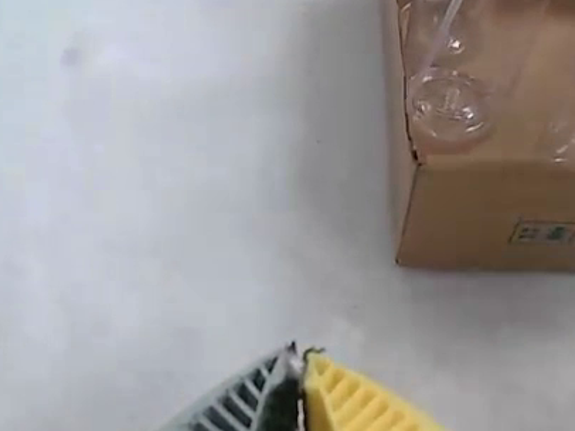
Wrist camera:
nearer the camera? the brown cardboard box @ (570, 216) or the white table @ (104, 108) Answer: The closer one is the brown cardboard box.
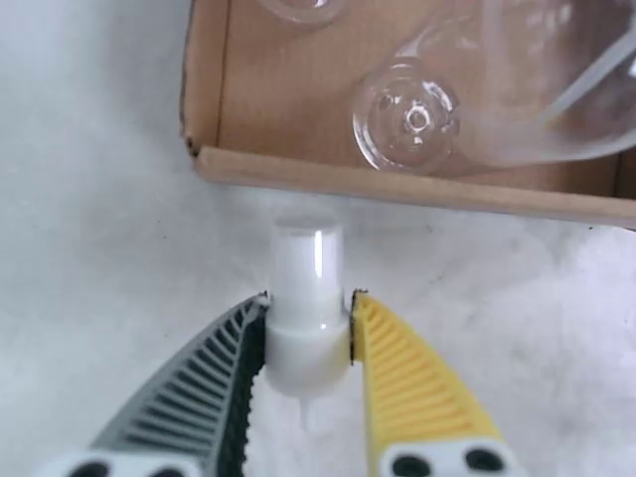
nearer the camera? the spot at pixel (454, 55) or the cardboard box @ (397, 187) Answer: The closer one is the cardboard box @ (397, 187).
